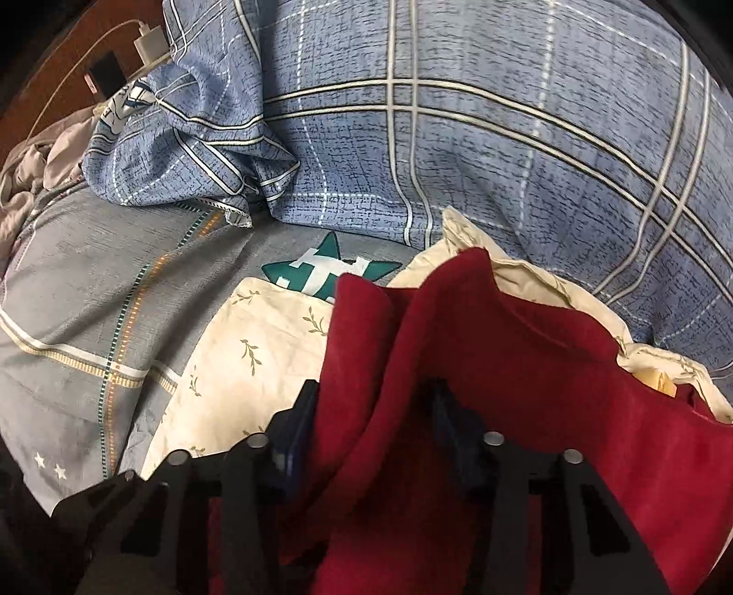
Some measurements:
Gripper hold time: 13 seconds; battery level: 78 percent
**How far off is the blue plaid duvet located at 458,137 from the spot at pixel 190,170, in millimetres? Format: JSON**
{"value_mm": 189}

**Estimate how far from the lens the spot at pixel 190,170 is. Measure in millimetres. Format: JSON**
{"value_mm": 162}

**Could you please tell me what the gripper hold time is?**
The gripper hold time is 13 seconds.

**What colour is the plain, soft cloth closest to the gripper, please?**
Dark red

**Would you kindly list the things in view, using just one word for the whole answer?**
Fabrics

**which is nearer, the spot at pixel 538,278 or the spot at pixel 608,248
Format: JSON**
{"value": "spot at pixel 608,248"}

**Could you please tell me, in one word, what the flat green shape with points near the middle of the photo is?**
Star

**Guess how far the blue plaid duvet located at 458,137 is from the lens. Measure in millimetres. Format: JSON**
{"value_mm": 114}

